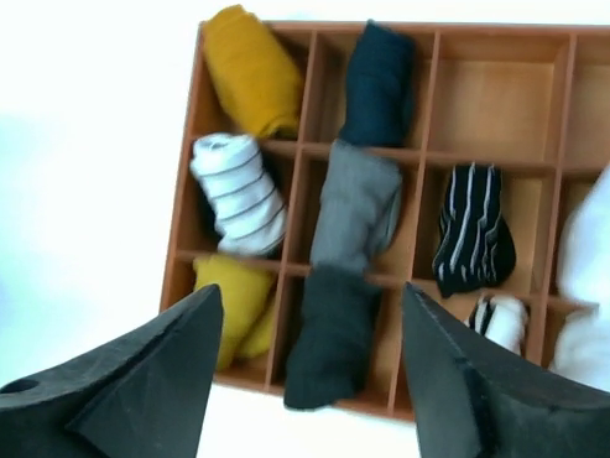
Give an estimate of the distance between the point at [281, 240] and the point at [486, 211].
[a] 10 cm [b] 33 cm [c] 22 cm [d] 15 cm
[d]
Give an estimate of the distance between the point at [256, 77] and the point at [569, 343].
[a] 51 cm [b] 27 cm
[b]
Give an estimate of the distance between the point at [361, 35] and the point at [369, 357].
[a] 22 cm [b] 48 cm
[a]
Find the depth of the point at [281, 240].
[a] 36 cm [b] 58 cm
[a]
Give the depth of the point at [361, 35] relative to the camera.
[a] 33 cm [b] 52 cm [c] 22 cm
[a]
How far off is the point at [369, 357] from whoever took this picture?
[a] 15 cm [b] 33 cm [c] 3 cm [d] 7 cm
[b]
